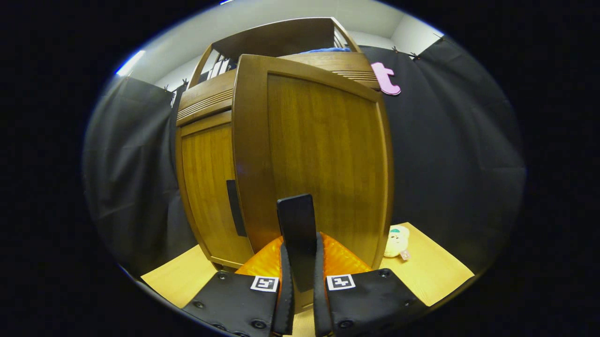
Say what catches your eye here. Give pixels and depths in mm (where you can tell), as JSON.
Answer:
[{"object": "wooden floor", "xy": [436, 272]}, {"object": "shoe cabinet", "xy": [206, 103], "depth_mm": 282}, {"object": "small plush toy", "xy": [397, 242], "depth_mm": 416}]

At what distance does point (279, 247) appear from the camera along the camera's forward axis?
0.352 ft

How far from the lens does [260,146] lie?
0.126m

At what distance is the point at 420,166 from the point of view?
57.4 cm

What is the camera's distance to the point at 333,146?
17.2 centimetres

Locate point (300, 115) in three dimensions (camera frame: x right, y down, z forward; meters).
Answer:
(0.000, -0.067, 0.147)

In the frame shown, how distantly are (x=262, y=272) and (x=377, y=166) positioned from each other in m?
0.227

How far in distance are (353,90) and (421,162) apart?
65.8 centimetres

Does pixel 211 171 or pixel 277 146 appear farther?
pixel 211 171

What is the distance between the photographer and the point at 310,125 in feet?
0.507

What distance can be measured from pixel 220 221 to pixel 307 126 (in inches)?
12.61

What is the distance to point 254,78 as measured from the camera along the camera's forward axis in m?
0.114

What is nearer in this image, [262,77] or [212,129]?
[262,77]

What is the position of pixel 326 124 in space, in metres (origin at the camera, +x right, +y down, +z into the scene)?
(0.030, -0.063, 0.165)

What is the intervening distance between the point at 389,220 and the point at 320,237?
0.735ft

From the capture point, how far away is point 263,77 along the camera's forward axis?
0.119 meters

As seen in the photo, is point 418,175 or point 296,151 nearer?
point 296,151

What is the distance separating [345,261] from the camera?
0.083 metres
